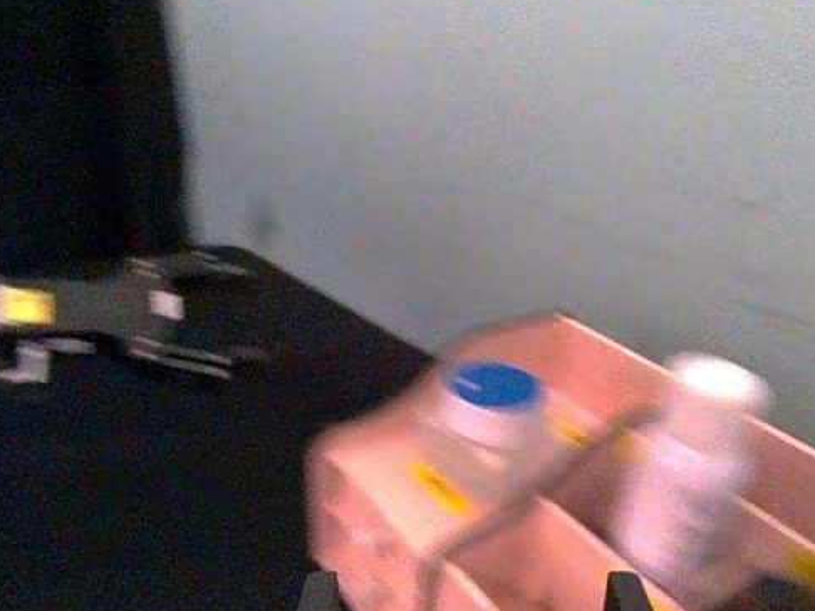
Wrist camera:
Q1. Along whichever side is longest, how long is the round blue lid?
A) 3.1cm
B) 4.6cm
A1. B) 4.6cm

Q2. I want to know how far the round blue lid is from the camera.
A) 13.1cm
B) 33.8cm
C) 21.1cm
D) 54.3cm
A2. B) 33.8cm

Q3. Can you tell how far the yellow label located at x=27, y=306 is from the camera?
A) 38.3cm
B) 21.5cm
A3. A) 38.3cm

